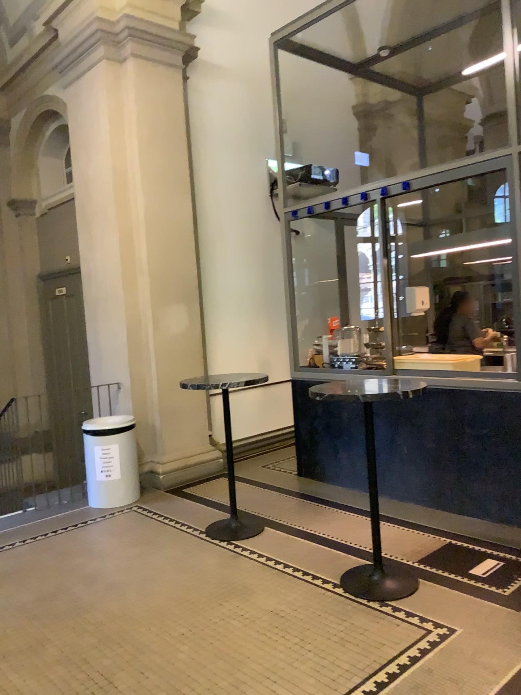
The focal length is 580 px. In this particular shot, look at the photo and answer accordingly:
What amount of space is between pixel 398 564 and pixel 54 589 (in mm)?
2038

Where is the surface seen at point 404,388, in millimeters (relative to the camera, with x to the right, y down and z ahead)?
(1129, 376, 4508)

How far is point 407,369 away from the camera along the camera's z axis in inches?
178

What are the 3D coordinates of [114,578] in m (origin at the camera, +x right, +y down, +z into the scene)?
(-0.88, 1.44, 3.51)

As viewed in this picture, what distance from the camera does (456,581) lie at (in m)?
3.19

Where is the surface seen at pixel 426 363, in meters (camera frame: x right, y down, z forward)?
(1.29, 0.19, 4.49)

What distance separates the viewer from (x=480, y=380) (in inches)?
160

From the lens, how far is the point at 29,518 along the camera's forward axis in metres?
4.60

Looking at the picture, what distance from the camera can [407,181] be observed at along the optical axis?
435 centimetres

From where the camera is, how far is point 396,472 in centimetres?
463

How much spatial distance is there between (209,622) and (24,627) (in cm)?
97

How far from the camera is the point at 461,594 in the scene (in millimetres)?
3041

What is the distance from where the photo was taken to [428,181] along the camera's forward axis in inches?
165

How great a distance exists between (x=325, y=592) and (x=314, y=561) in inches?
15.4

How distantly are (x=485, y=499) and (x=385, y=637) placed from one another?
1.71m

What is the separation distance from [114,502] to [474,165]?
3766 millimetres

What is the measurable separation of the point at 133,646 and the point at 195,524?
1.55 metres

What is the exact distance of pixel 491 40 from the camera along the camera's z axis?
428cm
